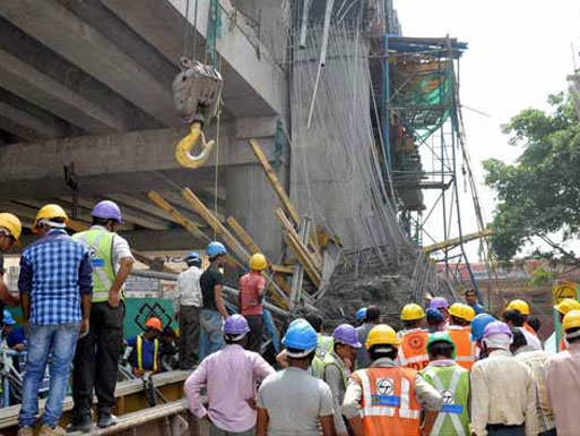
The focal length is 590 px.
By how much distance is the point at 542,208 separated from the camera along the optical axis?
21.3 metres

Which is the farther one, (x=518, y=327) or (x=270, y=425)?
(x=518, y=327)

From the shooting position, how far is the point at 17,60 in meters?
10.4

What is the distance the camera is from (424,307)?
10.6m

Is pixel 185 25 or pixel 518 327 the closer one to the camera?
pixel 518 327

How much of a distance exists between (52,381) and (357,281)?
724cm

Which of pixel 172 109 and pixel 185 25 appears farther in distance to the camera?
pixel 172 109

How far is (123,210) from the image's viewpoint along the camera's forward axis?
69.9ft

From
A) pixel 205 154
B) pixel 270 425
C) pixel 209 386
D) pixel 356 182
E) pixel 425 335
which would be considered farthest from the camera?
pixel 356 182

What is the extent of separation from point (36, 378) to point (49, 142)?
11035mm

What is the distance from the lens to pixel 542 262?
24.2 metres

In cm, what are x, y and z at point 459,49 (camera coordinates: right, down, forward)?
(424, -421, 1469)

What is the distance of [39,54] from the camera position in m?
10.7

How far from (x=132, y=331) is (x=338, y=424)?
388 inches

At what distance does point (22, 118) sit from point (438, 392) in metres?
12.0

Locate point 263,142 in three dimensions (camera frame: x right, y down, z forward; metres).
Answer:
(-0.57, -1.65, 12.91)

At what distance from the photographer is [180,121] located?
13174 mm

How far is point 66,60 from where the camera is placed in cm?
1124

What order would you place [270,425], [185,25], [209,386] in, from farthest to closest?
1. [185,25]
2. [209,386]
3. [270,425]

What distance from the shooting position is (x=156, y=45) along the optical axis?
10107 mm

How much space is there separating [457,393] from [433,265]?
8.31m

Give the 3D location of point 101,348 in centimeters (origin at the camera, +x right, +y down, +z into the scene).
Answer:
(-145, 100, 459)

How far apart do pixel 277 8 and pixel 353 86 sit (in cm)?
243
